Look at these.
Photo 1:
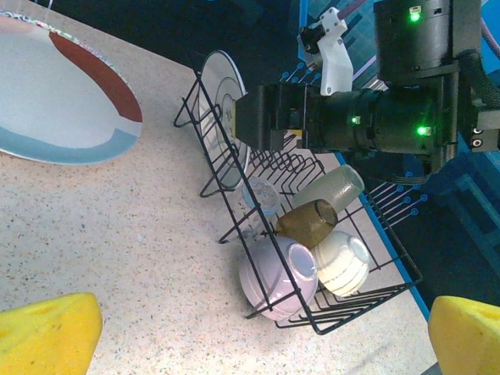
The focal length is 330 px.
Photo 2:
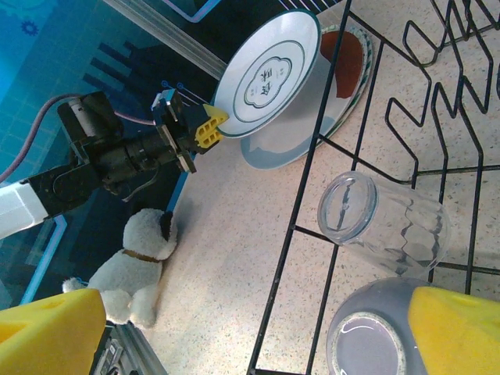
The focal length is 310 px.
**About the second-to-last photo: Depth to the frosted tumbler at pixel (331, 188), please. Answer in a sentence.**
By my estimate, the frosted tumbler at pixel (331, 188) is 56.8 centimetres from the camera.

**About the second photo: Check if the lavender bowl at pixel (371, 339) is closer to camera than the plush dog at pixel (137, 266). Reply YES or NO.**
YES.

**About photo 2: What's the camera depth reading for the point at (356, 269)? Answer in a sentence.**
The point at (356, 269) is at a depth of 31.5 centimetres.

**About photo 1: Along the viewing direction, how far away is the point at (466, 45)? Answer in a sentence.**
From where the picture was taken, the point at (466, 45) is about 22.9 centimetres away.

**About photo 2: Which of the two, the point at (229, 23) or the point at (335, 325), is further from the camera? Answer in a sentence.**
Out of the point at (229, 23) and the point at (335, 325), the one further from the camera is the point at (229, 23).

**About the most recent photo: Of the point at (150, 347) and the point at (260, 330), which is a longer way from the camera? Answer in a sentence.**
Of the point at (150, 347) and the point at (260, 330), the more distant from the viewpoint is the point at (150, 347).

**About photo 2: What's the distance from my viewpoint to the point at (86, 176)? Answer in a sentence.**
The distance between the lens and the point at (86, 176) is 40.1 centimetres.

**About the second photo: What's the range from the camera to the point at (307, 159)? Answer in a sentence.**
The camera's distance to the point at (307, 159) comes out to 26.2 centimetres.

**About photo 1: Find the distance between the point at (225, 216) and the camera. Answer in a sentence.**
Along the camera's viewing axis, the point at (225, 216) is 52.0 centimetres out.

